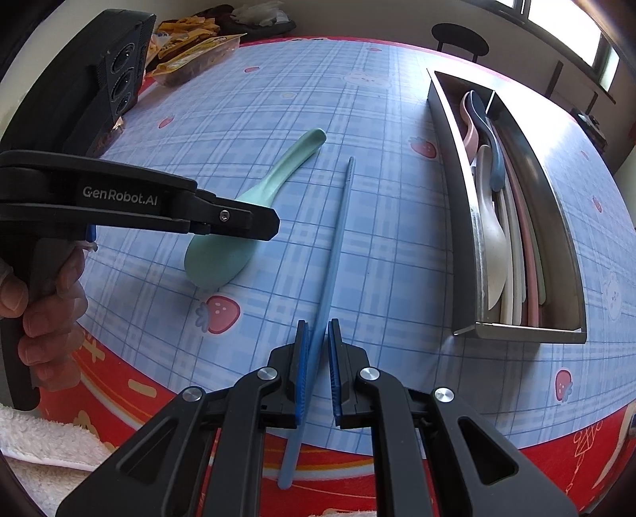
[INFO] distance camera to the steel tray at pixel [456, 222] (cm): 13.8
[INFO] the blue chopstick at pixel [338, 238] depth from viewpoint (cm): 15.1
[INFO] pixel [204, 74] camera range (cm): 31.2
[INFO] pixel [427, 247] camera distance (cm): 14.6
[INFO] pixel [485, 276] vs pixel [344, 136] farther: pixel [344, 136]
